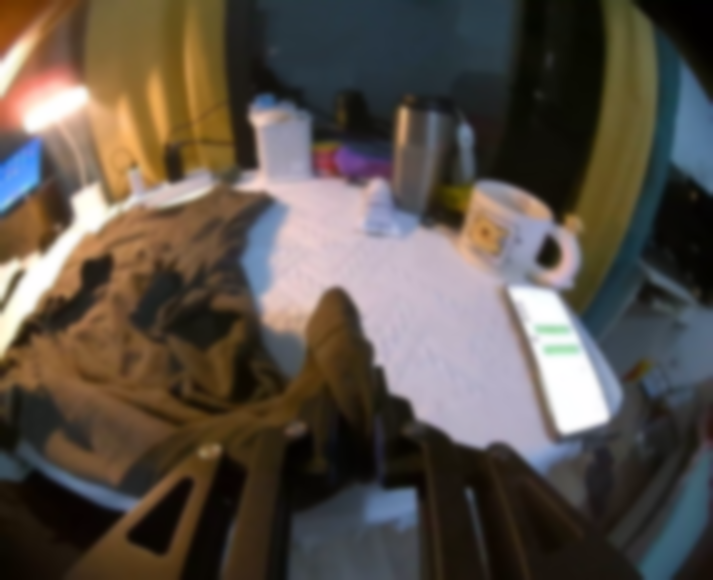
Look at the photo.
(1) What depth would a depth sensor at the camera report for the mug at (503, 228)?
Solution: approximately 9.2 inches
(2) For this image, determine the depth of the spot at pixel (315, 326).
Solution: approximately 4.5 inches
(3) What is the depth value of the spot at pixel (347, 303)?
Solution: approximately 4.6 inches
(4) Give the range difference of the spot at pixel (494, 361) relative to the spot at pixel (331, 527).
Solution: approximately 2.9 inches
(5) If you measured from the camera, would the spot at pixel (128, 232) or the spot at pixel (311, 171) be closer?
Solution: the spot at pixel (128, 232)
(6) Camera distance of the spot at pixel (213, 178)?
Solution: approximately 19.0 inches
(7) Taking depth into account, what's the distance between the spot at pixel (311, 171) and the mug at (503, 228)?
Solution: approximately 13.9 inches
